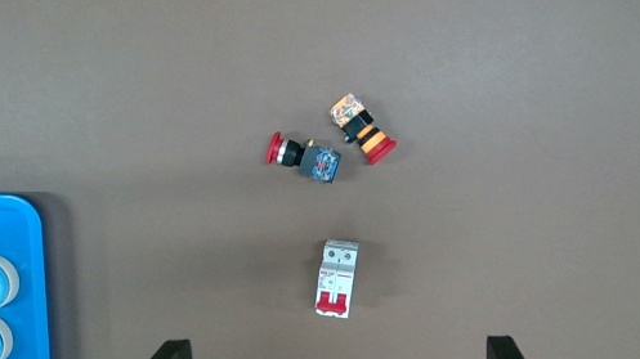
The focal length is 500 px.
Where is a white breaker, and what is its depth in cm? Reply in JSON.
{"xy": [336, 273], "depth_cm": 51.8}
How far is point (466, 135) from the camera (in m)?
0.561
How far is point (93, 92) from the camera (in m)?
0.566
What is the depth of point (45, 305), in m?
0.565
